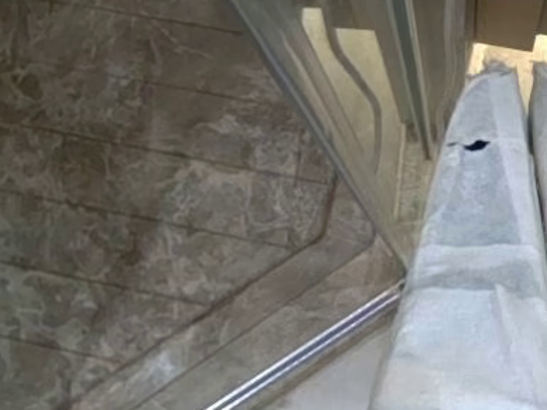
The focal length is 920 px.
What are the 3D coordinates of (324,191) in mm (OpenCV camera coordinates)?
(58, -15, 1029)

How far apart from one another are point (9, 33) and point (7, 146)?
13.7 cm

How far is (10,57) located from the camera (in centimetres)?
112.3

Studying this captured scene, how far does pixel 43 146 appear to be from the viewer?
43.05 inches

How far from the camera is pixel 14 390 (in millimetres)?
1048

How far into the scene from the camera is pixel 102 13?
111.2 cm

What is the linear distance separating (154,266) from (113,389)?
13.4 centimetres

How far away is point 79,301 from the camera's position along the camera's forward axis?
105.2 cm

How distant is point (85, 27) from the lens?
3.653 ft

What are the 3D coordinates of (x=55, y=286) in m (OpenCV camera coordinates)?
(-0.230, 0.086, 1.060)

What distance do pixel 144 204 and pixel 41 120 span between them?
0.158 m

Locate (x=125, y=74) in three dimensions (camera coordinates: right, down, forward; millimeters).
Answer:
(-167, -152, 1093)

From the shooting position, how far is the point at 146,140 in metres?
1.074

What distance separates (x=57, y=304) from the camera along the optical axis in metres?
1.055

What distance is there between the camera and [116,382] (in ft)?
3.377
